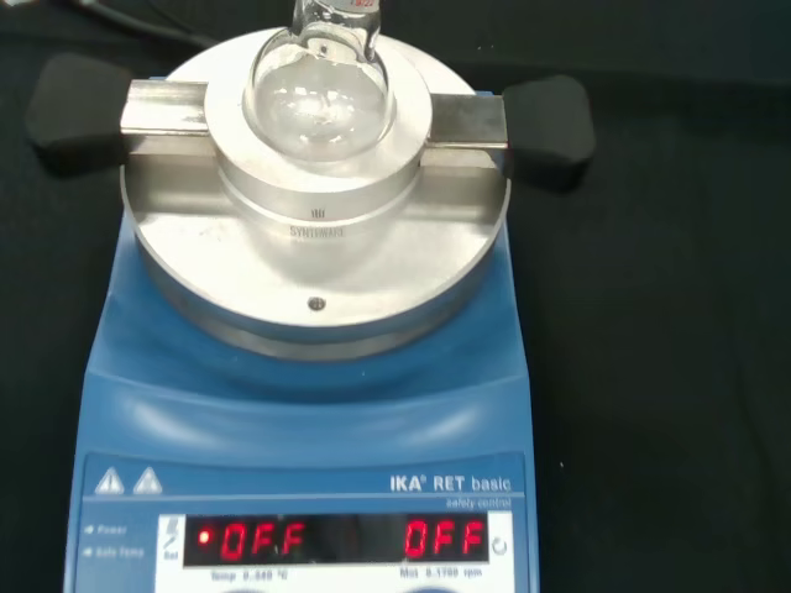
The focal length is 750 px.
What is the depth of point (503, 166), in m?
0.271
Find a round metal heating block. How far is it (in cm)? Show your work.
Position in the image: (294, 260)
Opposite edges: (141, 251), (446, 149)
Apparent span = √((446 − 141)² + (251 − 149)²) = 322 px
Real span ≈ 11.2 cm
Depth = focal length × real span / apparent span = 750 × 11.2 / 322 = 26.1 cm
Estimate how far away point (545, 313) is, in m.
0.363
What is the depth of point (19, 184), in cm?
37.5
